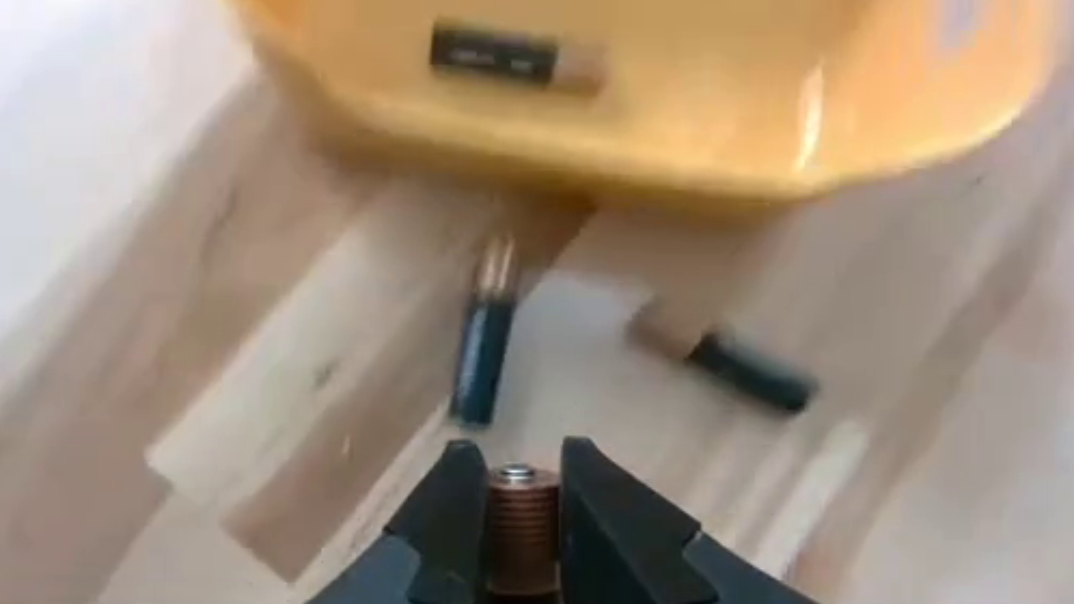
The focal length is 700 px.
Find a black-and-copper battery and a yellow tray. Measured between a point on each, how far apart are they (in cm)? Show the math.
Black-and-copper battery: pixel (490, 313), depth ≈ 16.5 cm
Yellow tray: pixel (811, 76), depth ≈ 18.4 cm
Gap in the image plane ≈ 10.8 cm
Depth gap = 18.4 - 16.5 = 1.9 cm
Distance = sqrt(gap in the image plane^2 + depth gap^2) = sqrt(10.8^2 + 1.9^2) = 11.0 cm
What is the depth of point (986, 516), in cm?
17.0
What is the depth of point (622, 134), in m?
0.178
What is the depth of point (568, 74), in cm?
17.9
